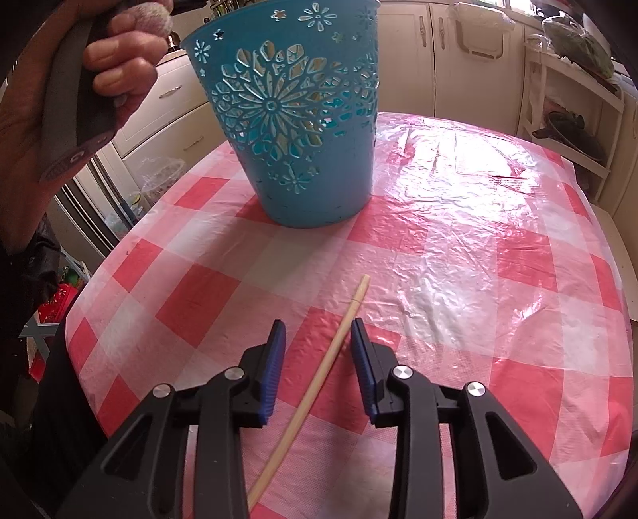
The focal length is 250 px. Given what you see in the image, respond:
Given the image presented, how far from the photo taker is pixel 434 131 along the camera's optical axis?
0.265 meters

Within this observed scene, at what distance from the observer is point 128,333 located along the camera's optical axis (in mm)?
148

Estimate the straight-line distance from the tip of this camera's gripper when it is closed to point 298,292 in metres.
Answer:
0.034

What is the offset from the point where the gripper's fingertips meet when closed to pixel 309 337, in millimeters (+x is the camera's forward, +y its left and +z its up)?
(3, 7, -2)

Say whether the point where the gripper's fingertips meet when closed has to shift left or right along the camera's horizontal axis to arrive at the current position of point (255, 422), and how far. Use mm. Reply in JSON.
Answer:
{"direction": "left", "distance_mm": 22}

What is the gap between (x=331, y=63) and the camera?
92 millimetres

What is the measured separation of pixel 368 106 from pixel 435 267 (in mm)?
110

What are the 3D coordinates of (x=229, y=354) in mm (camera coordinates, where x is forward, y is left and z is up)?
(131, 53, -51)

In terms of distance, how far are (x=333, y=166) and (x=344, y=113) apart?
0.118ft

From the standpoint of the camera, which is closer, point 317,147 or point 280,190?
point 317,147

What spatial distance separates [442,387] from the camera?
2.90 inches

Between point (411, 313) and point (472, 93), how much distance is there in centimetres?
102.0

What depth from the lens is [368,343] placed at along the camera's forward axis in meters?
0.096

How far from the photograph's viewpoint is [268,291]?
0.156 metres

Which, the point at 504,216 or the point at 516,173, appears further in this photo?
the point at 516,173

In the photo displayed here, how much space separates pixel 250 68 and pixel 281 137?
0.046 m

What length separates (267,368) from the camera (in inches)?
3.29

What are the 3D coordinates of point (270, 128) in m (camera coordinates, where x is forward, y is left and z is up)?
(0.120, 0.028, 0.077)

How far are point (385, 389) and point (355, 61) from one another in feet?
0.501

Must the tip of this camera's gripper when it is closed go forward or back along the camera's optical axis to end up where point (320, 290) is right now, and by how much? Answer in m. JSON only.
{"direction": "forward", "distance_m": 0.021}

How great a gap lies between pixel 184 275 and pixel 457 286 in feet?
0.656

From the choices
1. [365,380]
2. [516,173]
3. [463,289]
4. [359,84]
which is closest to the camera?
[365,380]

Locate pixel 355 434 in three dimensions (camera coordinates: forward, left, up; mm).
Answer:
(95, -17, -79)

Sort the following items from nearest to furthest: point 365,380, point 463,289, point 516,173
1. point 365,380
2. point 463,289
3. point 516,173

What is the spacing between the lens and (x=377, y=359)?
8.8 centimetres

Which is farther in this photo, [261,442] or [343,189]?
[343,189]

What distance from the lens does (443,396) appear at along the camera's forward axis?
0.228 ft
